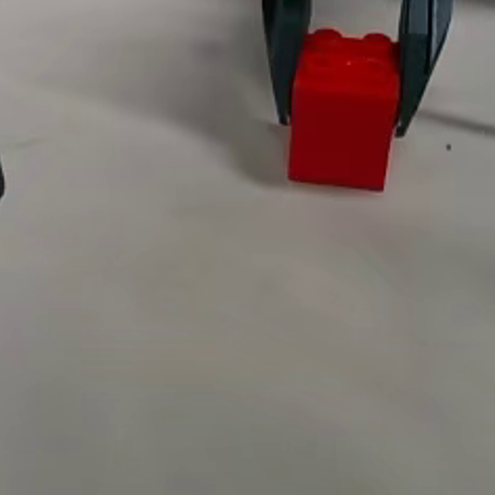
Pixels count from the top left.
Query: Does the red cube measure less than 7 centimeters from side to side? (Y/N)
Result: Y
Query: What's the distance to the red cube from the camera position, in cm? A rough figure will do. Number only.
Result: 24
Query: Give an estimate of the overall length of the red cube. [cm] A rough figure will do. Number only.
Result: 5
